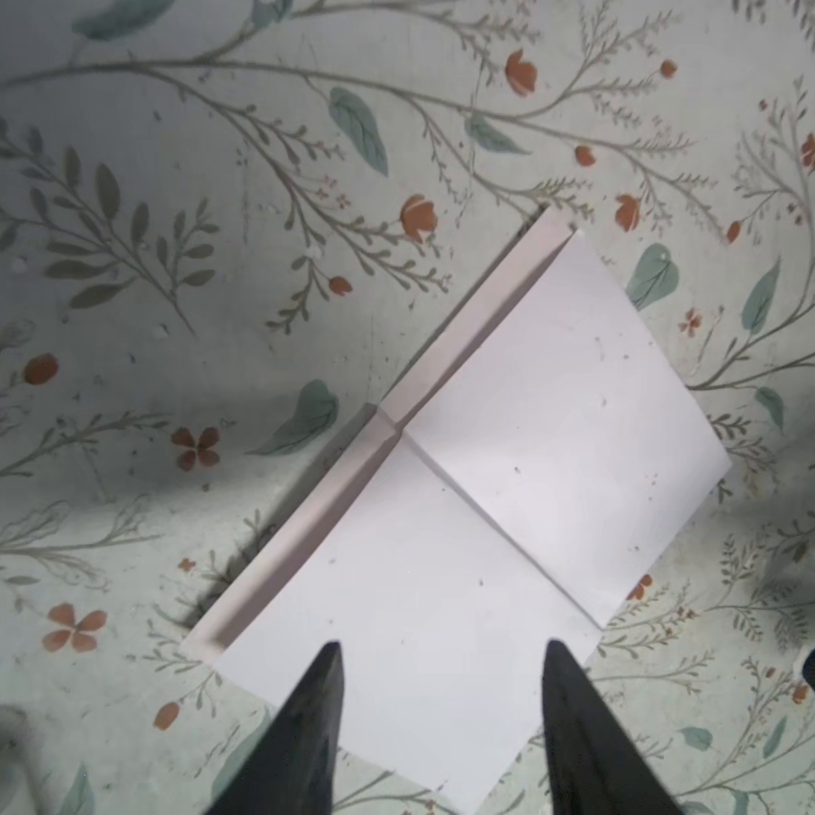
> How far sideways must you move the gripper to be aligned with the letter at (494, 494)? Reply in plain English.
The side-to-side move that centers the gripper on the letter at (494, 494) is 2.0cm to the right.
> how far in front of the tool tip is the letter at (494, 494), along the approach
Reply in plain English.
For the fingertips to be even with the letter at (494, 494), the arm must advance 6.9cm.
